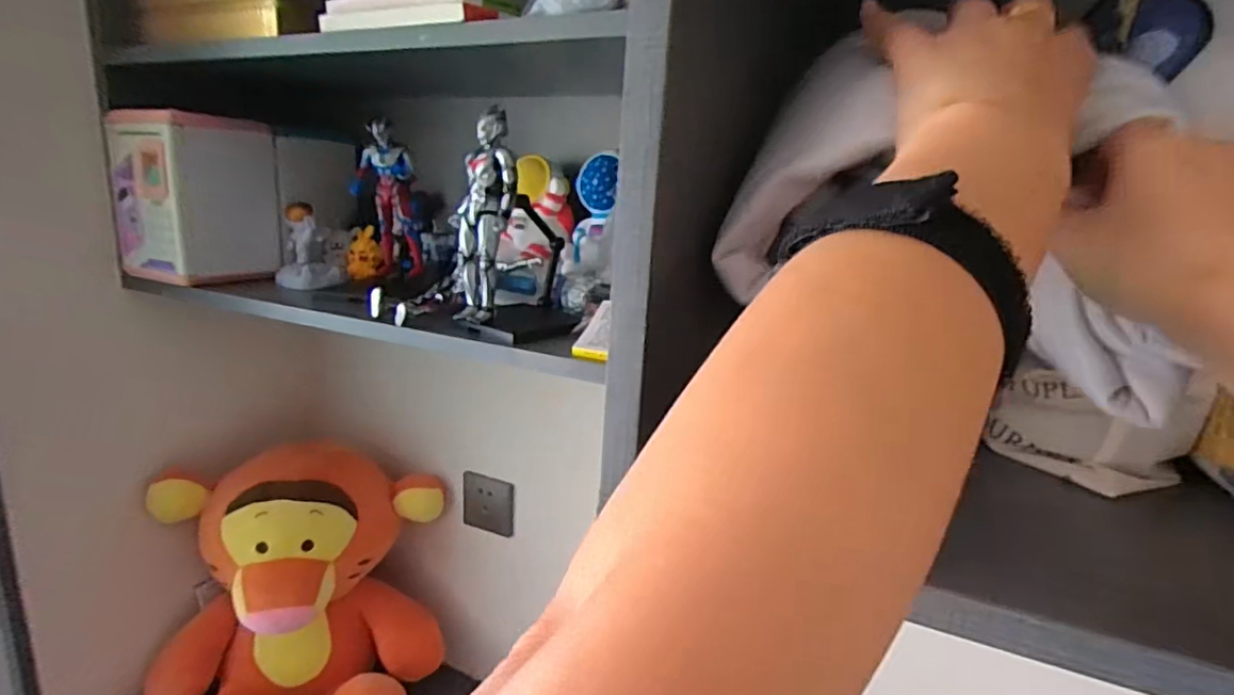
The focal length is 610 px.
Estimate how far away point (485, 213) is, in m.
0.535
